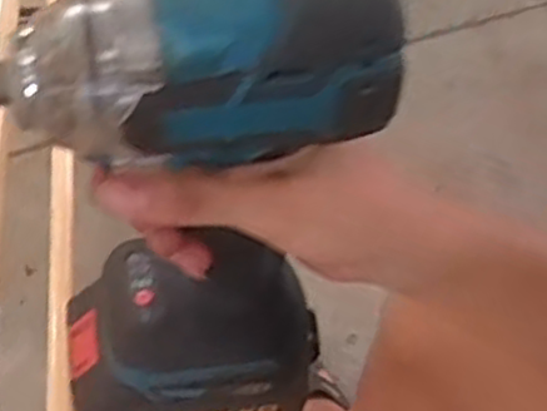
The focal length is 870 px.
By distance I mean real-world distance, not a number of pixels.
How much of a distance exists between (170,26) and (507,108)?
113.8cm

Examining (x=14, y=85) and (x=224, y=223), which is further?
(x=224, y=223)

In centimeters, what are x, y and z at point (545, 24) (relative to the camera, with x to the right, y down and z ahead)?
(44.7, -29.9, 145.7)

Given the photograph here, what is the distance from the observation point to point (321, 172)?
0.322 meters

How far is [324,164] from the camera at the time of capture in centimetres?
32.3

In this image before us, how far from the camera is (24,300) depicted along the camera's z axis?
110.9 centimetres

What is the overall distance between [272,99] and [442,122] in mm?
1061

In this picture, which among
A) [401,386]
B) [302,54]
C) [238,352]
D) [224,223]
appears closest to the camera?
[302,54]

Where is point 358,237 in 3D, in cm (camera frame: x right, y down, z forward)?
(3.2, 1.2, 33.1)

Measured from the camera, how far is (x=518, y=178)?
126.1 cm

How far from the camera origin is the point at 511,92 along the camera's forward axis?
1.356 metres

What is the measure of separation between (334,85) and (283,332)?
0.534ft

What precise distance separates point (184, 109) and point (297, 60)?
0.038m

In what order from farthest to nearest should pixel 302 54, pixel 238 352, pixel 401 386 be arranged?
pixel 401 386 → pixel 238 352 → pixel 302 54

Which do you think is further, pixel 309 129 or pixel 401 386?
pixel 401 386

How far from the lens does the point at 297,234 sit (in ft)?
1.052

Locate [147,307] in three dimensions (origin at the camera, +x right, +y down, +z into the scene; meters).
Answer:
(-0.056, 0.045, 0.383)

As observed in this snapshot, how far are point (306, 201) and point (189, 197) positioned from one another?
0.142 ft

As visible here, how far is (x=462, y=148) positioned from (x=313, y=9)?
1039mm

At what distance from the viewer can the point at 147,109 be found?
269 mm

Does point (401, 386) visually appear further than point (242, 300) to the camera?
Yes

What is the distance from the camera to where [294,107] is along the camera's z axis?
277mm

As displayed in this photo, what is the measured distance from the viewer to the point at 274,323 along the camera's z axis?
39.7cm
